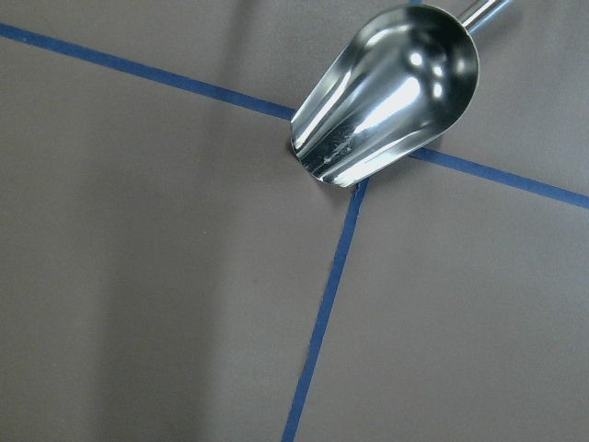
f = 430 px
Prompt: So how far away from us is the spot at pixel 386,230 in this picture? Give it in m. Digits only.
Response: 0.352

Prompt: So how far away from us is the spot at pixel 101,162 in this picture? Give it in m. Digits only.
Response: 0.338

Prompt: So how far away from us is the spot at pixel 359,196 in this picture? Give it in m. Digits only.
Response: 0.350

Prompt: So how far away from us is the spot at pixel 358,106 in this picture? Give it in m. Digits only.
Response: 0.325

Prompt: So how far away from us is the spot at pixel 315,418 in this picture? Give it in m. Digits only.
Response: 0.357

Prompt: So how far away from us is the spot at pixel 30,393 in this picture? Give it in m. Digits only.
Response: 0.344

